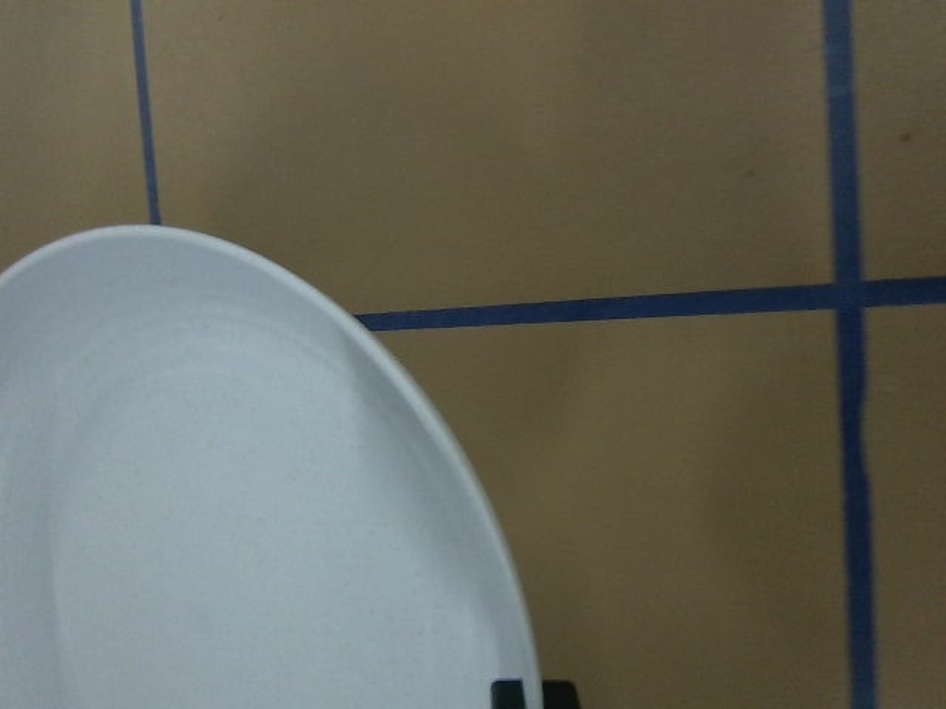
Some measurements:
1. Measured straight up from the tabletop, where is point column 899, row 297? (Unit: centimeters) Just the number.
0
